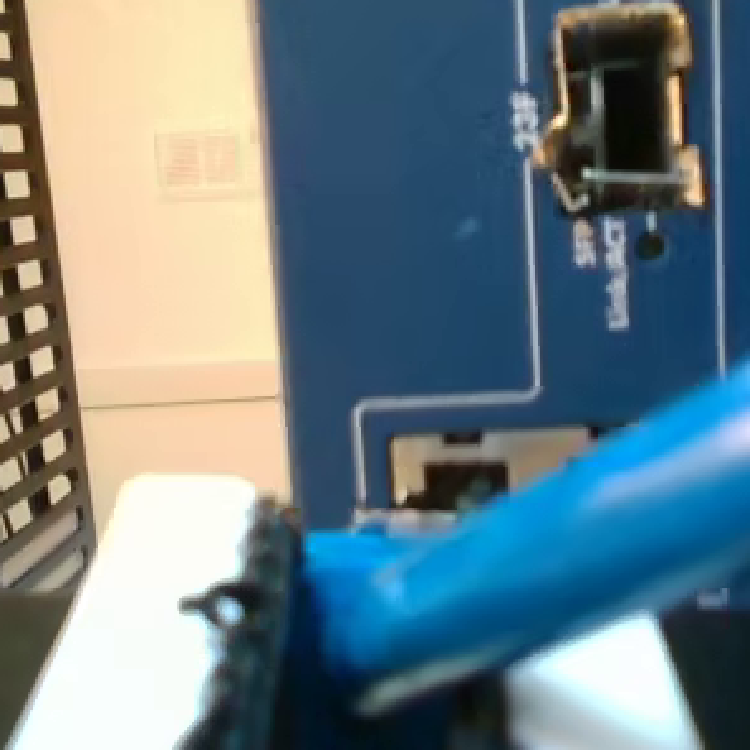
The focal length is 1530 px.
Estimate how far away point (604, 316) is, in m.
0.130
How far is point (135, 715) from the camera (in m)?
0.080
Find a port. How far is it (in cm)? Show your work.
Position in the image: (612, 150)
Edge pixels: (604, 7), (624, 208)
Size in the image = √((624 - 604)² + (208 - 7)²) = 202 px
True size ≈ 1.6 cm
Depth = focal length · true size / size in the image = 1530 · 1.6 / 202 = 12.1 cm
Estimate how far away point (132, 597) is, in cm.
9.2
